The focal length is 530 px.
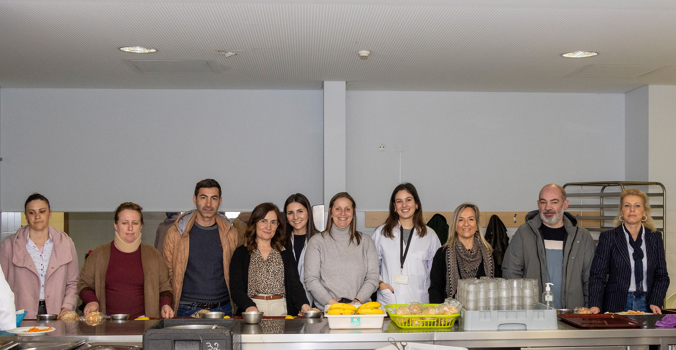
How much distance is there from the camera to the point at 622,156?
225 inches

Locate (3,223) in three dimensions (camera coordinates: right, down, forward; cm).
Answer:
(-337, 49, 531)

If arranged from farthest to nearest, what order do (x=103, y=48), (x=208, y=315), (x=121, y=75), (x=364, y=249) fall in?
(x=121, y=75) > (x=103, y=48) > (x=364, y=249) > (x=208, y=315)

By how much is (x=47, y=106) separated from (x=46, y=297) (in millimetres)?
2601

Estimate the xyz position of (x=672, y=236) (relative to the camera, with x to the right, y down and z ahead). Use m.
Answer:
(3.36, 0.61, 5.29)

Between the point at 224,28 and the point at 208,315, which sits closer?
the point at 208,315

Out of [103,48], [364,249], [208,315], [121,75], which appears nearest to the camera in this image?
[208,315]

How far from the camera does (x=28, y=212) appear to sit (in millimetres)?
3535

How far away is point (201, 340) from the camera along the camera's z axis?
2.02 m

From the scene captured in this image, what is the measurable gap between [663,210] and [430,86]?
2.47m

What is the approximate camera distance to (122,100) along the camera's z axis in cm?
543

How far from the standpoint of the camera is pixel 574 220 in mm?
3730

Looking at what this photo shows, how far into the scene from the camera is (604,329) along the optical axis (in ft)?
7.99

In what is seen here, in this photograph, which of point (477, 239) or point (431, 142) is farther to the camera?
point (431, 142)

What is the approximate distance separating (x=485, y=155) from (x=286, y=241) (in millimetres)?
2915

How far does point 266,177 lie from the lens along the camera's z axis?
5.50 meters

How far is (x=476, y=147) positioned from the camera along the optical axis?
18.4ft

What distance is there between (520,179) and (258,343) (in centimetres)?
409

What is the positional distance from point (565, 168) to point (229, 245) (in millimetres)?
3827

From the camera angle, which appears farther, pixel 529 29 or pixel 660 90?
pixel 660 90

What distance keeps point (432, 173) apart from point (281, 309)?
2799 mm

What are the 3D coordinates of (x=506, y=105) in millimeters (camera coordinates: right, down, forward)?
(1810, -745, 5652)

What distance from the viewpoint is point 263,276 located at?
10.8 feet
